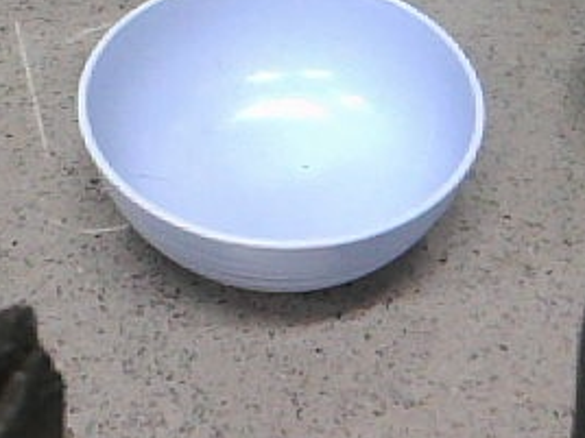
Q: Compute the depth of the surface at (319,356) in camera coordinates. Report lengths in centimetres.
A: It's about 35.3 cm away.
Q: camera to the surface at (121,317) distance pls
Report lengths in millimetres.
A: Roughly 361 mm from the viewpoint.
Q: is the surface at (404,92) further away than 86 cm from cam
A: no
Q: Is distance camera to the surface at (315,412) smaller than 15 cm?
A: no
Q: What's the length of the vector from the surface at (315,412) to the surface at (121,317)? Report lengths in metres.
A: About 0.073 m.
